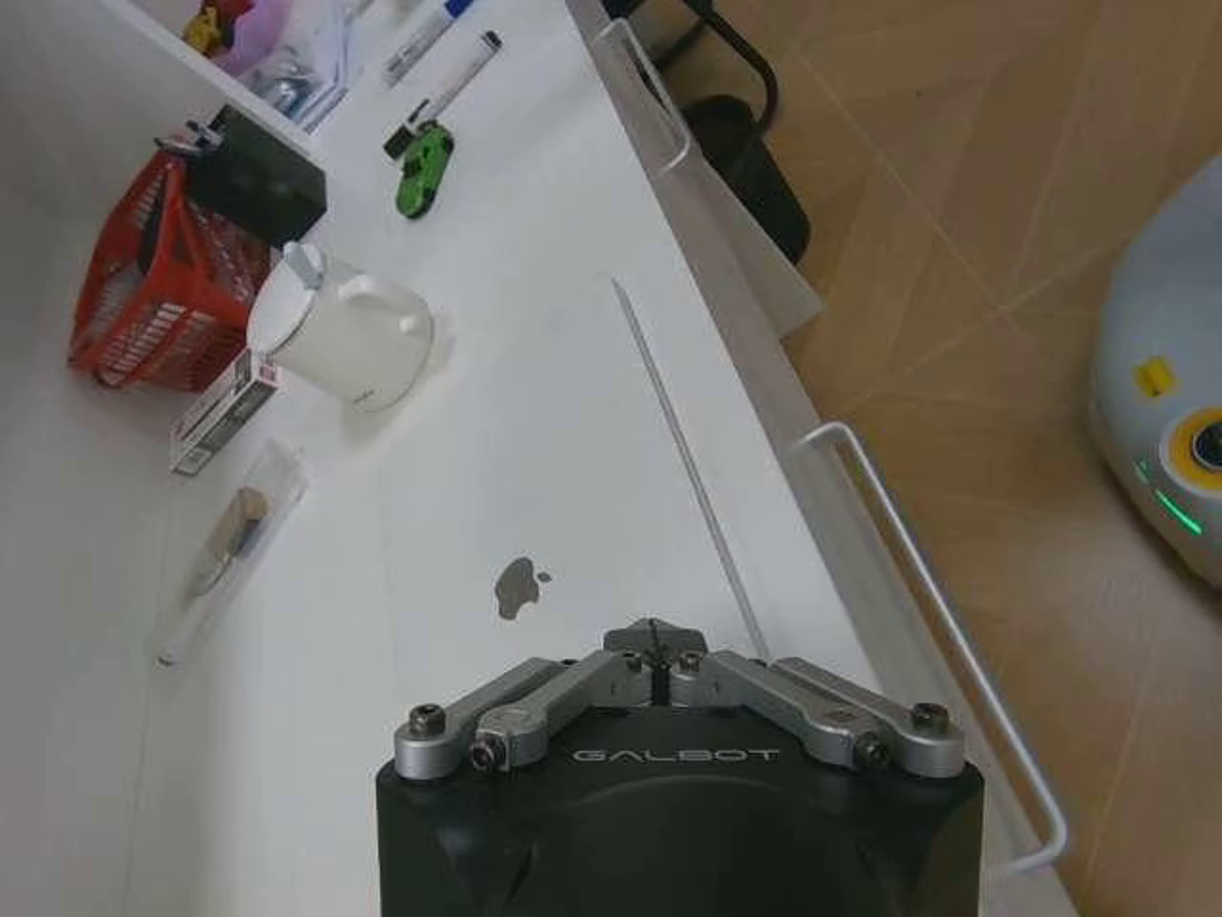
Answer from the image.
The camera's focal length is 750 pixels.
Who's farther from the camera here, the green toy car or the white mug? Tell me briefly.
That would be the green toy car.
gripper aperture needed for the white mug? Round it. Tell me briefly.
My estimate is 12 cm.
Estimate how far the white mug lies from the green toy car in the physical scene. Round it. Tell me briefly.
Around 19 cm, point to point.
